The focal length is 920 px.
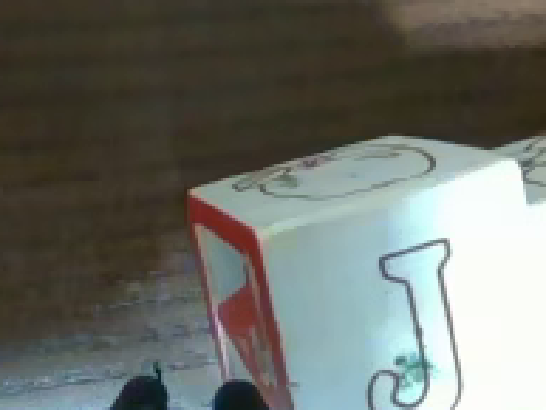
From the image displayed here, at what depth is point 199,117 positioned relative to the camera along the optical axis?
118 millimetres

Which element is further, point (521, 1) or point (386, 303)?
point (521, 1)

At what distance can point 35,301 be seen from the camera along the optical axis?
0.115 m

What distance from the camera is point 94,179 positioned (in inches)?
4.51

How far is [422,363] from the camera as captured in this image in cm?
9.9

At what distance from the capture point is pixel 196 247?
12.1 cm

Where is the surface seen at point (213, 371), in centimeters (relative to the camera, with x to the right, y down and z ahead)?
(-0.8, 2.2, 12.4)

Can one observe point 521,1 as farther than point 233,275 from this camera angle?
Yes

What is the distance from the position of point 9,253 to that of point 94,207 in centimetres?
1.2

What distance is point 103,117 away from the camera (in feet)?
0.373

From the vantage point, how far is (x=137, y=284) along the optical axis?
119 millimetres

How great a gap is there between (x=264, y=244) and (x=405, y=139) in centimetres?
3.1

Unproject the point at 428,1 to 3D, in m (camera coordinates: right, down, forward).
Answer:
(0.021, -0.028, 0.127)

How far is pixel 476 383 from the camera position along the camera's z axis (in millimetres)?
102

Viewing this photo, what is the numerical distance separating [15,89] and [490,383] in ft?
0.209

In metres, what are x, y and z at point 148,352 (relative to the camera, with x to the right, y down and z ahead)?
(-0.016, 0.019, 0.121)

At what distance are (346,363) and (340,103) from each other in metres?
0.041

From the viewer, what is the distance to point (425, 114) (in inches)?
5.09

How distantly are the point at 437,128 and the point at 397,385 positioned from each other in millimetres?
44

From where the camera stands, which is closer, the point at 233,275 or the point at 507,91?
the point at 233,275

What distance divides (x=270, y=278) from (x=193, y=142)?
31mm
